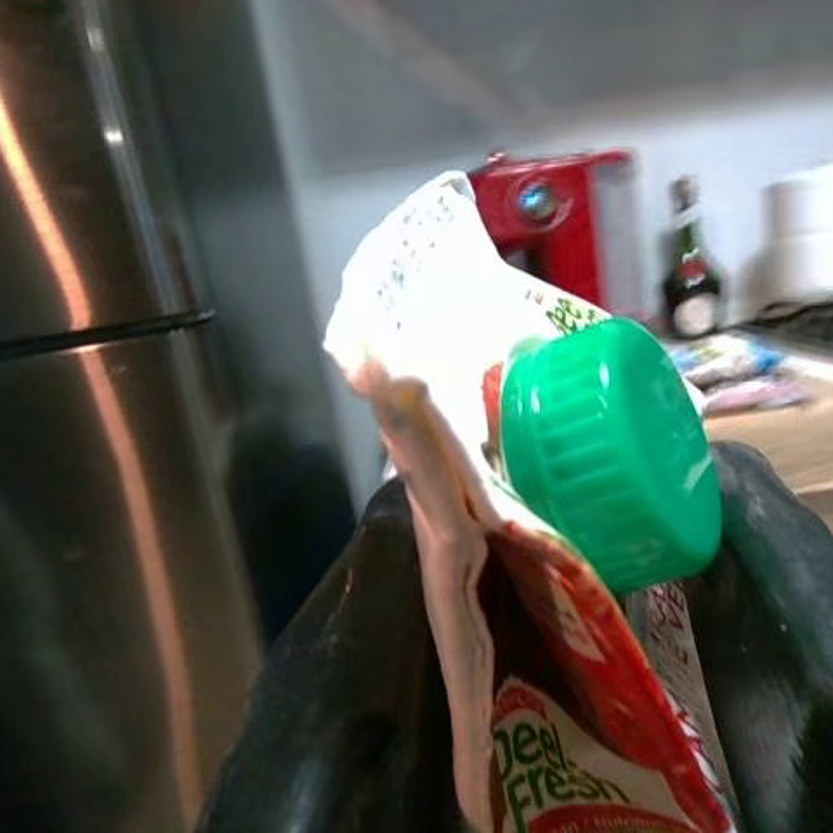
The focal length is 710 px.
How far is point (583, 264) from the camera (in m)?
0.865
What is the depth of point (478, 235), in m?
0.083
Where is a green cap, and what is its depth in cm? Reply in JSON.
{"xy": [604, 443], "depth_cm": 6.3}
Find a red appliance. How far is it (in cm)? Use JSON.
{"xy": [559, 216], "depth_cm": 84.9}
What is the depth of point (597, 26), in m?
0.965
